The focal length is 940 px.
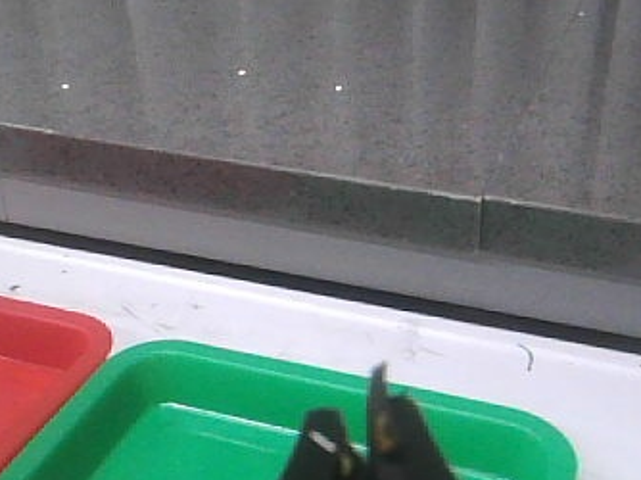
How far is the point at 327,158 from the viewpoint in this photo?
625 millimetres

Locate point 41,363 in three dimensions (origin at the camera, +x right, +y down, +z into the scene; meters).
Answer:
(-0.168, 0.074, 0.578)

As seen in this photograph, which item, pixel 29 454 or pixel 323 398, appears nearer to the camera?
pixel 29 454

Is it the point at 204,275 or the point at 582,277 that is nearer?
the point at 582,277

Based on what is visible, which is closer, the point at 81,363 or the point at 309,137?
the point at 81,363

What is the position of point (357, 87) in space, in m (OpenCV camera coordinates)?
(0.030, -0.121, 0.743)

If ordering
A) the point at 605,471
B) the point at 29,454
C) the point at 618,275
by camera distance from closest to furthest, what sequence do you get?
the point at 29,454 → the point at 605,471 → the point at 618,275

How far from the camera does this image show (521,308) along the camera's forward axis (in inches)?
24.20

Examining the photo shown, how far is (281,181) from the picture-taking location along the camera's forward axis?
24.35 inches

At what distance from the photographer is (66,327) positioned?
1.857 feet

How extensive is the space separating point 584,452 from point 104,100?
1.389ft

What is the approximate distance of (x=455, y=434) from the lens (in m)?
0.498

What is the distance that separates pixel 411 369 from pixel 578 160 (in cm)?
18.4

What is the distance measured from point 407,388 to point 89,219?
0.301 meters

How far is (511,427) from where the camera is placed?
487 millimetres

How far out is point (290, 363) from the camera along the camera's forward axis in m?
0.532

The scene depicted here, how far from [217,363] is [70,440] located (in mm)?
92

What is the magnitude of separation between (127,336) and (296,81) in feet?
0.851

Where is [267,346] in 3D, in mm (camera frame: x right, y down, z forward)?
(-33, 67, 602)

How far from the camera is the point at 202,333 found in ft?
2.014

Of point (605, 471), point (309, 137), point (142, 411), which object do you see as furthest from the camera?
point (309, 137)

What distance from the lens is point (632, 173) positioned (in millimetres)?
608

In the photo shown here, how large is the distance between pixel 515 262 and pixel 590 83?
0.758ft
